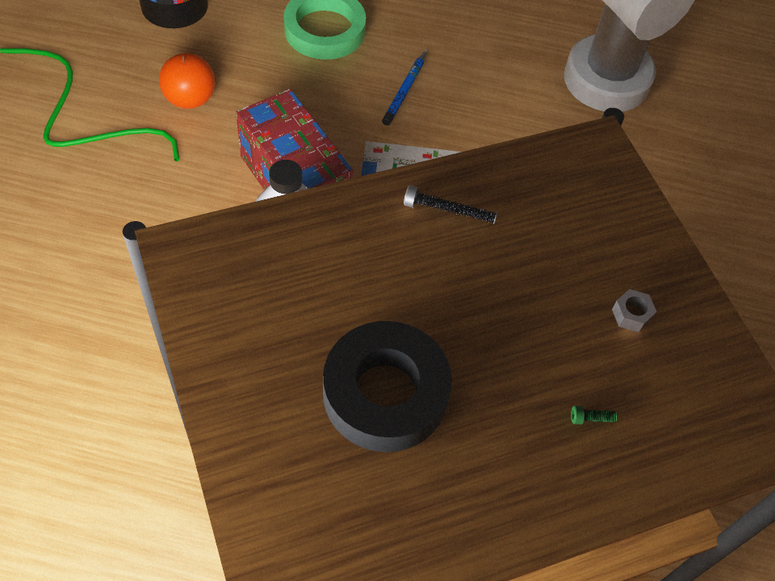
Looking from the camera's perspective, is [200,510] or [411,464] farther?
[200,510]

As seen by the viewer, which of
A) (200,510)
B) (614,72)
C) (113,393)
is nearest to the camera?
(200,510)

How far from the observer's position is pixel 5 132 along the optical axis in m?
1.094

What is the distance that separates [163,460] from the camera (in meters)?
0.894

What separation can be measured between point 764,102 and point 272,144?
656 millimetres

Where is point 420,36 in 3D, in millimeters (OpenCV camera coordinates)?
(44, -339, 1223)

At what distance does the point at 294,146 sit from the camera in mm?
1006

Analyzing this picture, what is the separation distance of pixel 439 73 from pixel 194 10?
33.0 centimetres

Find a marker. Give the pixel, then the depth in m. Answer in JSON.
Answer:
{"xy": [404, 89], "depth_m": 1.155}

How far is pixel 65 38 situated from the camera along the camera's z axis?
3.873ft

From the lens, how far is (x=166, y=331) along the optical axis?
484mm

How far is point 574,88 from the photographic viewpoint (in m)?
1.170

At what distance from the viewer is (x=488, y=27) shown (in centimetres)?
124.1

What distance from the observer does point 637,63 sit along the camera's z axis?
44.76 inches

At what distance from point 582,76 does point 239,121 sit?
437mm

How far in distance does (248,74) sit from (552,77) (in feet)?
1.295

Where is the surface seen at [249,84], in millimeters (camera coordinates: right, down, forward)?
(-175, -261, 1159)

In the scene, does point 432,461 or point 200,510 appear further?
point 200,510
